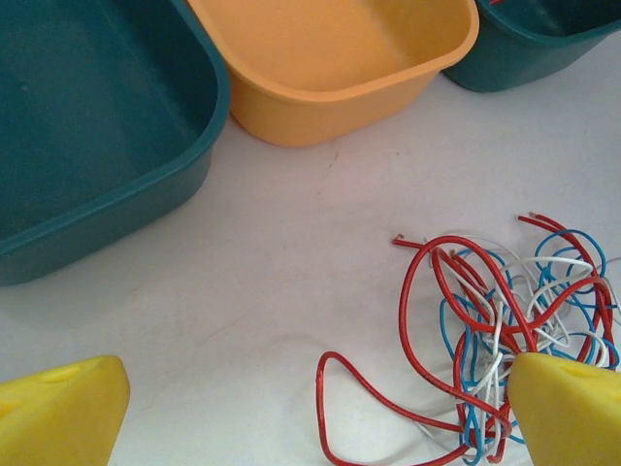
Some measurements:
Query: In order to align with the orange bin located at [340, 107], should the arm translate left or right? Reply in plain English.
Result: With respect to the fingers, the orange bin located at [340, 107] is located on the right.
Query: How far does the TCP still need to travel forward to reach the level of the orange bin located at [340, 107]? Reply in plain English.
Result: The remaining forward travel before the fingers are even with the orange bin located at [340, 107] is 137 millimetres.
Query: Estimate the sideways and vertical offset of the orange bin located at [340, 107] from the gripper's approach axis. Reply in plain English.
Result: Aligning the claw with the orange bin located at [340, 107] in gripper coordinates takes 12 millimetres to the right and 45 millimetres up.
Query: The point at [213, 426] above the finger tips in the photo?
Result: No.
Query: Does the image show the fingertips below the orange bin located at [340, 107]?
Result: Yes.
